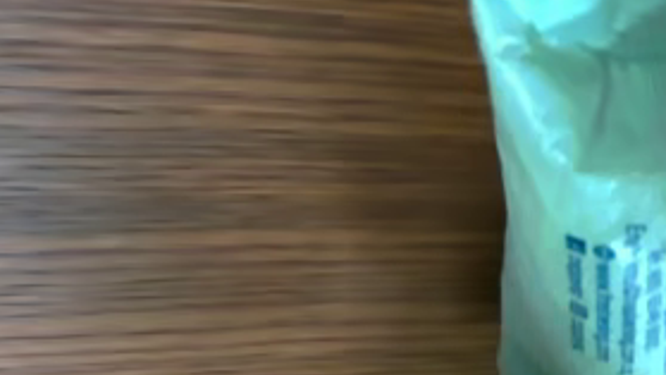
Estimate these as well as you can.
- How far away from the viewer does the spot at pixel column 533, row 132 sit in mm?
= 79
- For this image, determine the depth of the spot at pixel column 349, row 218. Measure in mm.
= 94
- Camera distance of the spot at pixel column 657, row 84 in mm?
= 78
